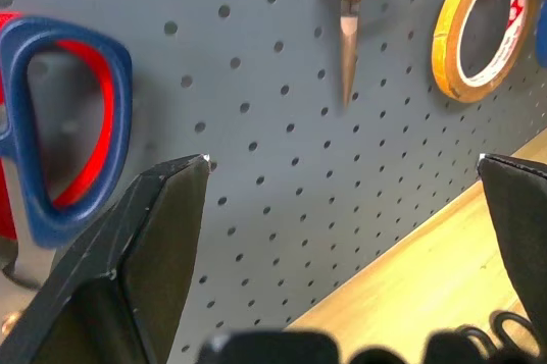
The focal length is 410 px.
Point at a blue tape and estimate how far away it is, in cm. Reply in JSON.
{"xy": [28, 35], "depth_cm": 12.1}
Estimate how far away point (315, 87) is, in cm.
22.8
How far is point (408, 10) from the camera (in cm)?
24.6
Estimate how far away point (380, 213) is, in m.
0.327
